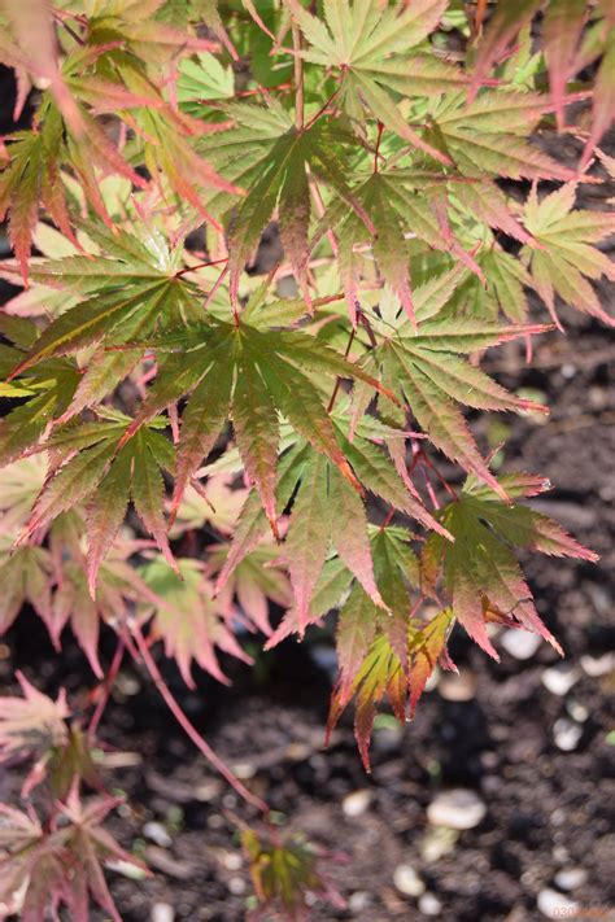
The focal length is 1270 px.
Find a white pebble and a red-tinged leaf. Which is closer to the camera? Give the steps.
White pebble: pixel (457, 809), depth ~ 58.3 cm
Red-tinged leaf: pixel (257, 435), depth ~ 33.0 cm
Comparison: 33.0 < 58.3
Answer: red-tinged leaf
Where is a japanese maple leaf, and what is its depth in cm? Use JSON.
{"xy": [245, 396], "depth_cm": 33.7}
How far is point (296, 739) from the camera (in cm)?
59.7
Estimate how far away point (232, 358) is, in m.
0.348
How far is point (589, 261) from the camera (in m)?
0.403
